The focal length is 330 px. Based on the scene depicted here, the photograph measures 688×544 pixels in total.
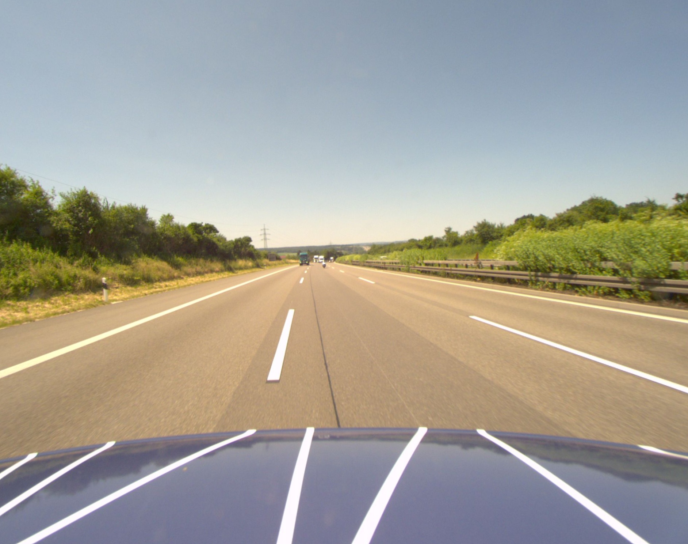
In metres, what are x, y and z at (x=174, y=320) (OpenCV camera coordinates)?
(-5.02, 1.42, 9.31)

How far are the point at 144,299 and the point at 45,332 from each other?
24.5 ft

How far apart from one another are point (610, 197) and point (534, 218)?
12891mm

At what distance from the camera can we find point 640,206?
37.6 m

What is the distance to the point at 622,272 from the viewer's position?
34.4ft

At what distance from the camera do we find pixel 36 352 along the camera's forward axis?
6026 mm

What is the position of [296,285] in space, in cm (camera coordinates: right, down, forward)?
(-309, 83, 2052)

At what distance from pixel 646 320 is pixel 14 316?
18.7 m

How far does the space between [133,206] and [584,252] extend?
30.9m

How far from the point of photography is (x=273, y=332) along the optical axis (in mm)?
7590

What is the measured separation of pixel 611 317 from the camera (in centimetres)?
896

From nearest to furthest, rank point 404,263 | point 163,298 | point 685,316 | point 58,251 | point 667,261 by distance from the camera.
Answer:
point 685,316 < point 667,261 < point 163,298 < point 58,251 < point 404,263

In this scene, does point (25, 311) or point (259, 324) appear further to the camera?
point (25, 311)

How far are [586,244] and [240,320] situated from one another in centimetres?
1083

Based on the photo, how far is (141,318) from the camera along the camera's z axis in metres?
9.78

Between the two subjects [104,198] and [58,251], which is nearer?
[58,251]

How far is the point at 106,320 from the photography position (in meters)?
9.58

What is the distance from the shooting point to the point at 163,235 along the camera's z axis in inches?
1299

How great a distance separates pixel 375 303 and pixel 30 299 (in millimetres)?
13921

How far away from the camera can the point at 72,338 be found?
7.23 m

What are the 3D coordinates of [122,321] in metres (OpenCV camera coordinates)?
(-6.68, 1.47, 9.34)

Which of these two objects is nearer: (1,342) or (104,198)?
(1,342)

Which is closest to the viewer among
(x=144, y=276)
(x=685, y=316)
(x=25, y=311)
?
(x=685, y=316)
